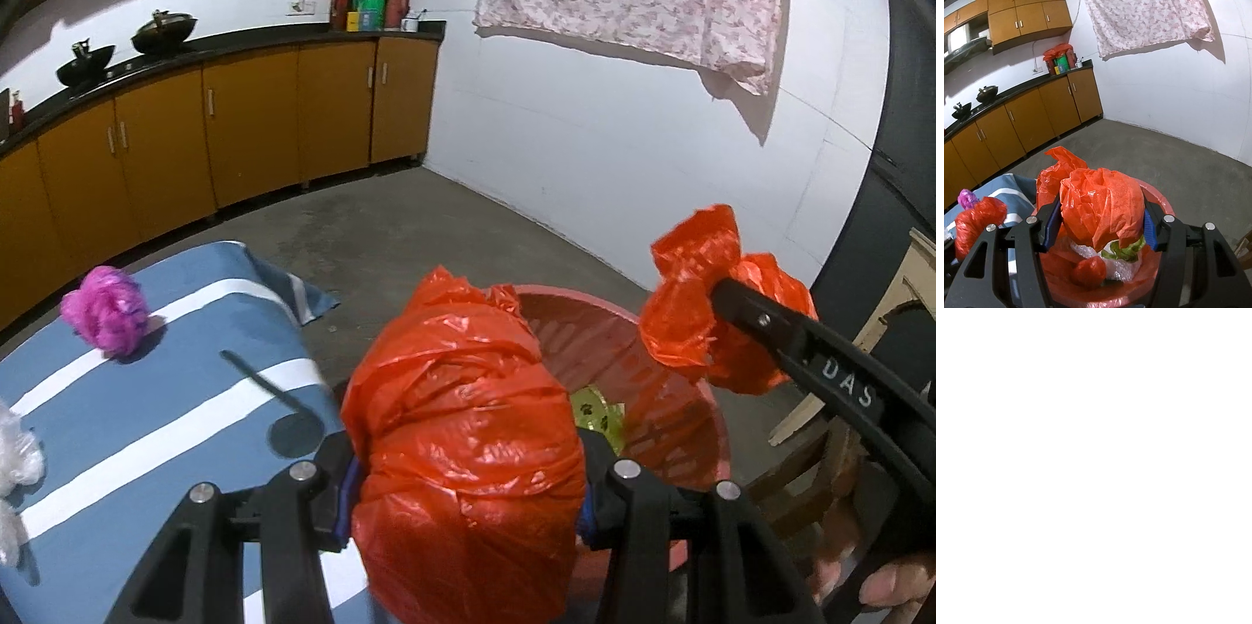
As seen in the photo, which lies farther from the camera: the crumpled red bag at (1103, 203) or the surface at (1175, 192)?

the surface at (1175, 192)

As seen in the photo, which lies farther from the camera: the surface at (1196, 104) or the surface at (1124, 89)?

the surface at (1124, 89)

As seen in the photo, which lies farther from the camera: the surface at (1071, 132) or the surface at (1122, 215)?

the surface at (1071, 132)

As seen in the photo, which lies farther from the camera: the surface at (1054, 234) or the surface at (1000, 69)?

the surface at (1000, 69)

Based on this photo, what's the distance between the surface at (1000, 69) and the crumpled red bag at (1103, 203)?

89.2 in

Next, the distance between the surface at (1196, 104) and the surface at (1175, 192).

27.7 in

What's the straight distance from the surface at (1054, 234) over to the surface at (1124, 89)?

63.5 in

